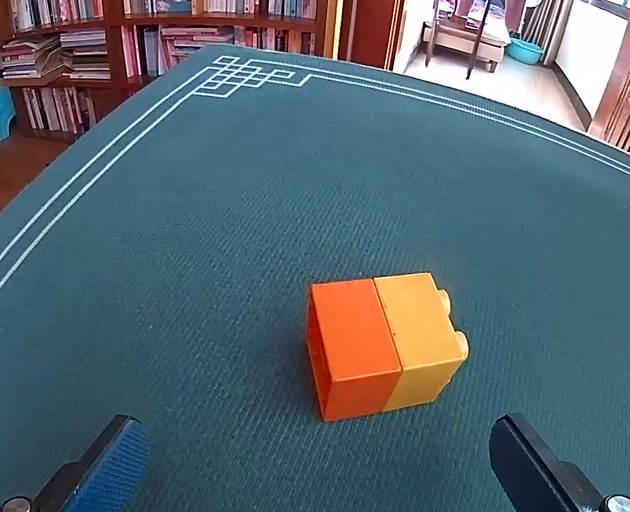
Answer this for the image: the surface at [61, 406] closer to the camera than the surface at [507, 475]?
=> no
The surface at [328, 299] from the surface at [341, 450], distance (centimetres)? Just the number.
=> 4.8
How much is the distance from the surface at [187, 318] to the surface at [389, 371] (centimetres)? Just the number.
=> 8.2
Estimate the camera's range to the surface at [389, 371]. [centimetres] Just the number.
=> 10.6
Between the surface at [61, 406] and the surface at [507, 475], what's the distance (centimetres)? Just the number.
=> 14.6
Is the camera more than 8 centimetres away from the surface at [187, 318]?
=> yes
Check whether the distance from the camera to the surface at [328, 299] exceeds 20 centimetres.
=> no
